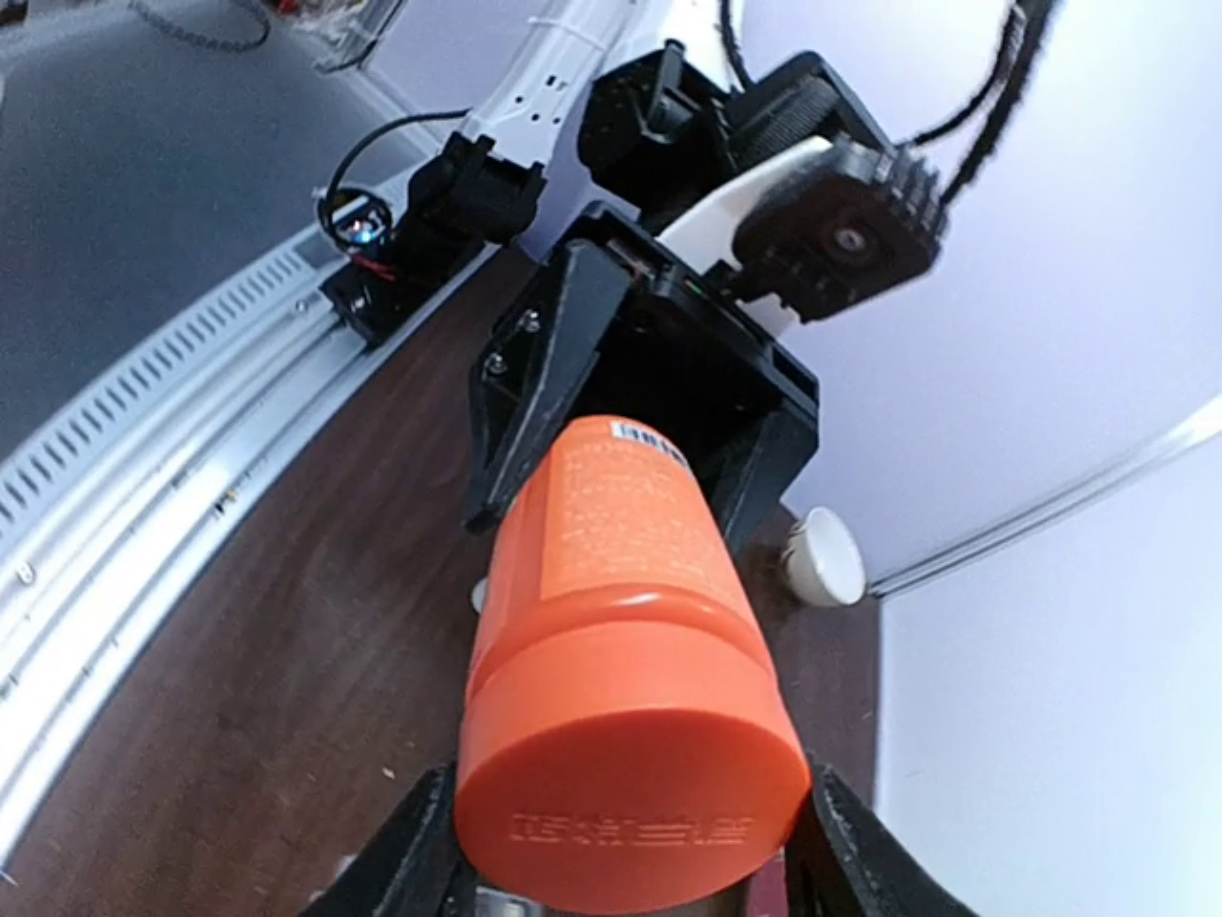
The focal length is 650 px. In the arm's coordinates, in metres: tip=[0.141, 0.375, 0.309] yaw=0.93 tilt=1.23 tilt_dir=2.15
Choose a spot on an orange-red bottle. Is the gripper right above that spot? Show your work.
Orange-red bottle: at (634, 774)
Spot straight below the gripper: (630, 800)
Error right in the image ≈ -0.016 m
Error up in the image ≈ 0.000 m
Image right, in the arm's axes = (cos(yaw), sin(yaw)) = (cos(0.93), sin(0.93)) = (0.598, 0.802)
Image up, in the arm's axes = (-sin(yaw), cos(yaw)) = (-0.802, 0.598)
Move = error right * image right + error up * image up = -0.016 * (0.598, 0.802) + 0.000 * (-0.802, 0.598) = (-0.010, -0.013) m
New position = tip + move = (0.141, 0.375) + (-0.010, -0.013) = (0.131, 0.362) m
Distance to move = sqrt((-0.010)^2 + (-0.013)^2) = 0.016 m
Lined up (within 0.02 m)? 0.016 < 0.02, so yes
